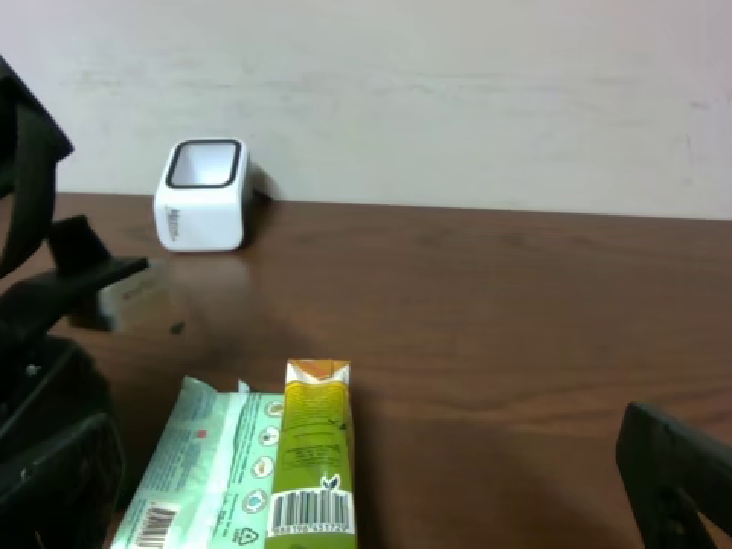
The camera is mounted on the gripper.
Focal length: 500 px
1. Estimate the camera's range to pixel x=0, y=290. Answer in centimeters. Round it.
43 centimeters
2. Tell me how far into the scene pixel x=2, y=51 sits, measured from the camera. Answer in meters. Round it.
0.57 meters
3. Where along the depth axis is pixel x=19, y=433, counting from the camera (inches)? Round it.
7 inches
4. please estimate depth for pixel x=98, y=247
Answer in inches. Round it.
10 inches
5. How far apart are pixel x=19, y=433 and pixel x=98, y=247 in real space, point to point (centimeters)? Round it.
11 centimeters
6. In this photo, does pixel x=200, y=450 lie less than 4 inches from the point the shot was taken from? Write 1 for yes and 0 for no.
0
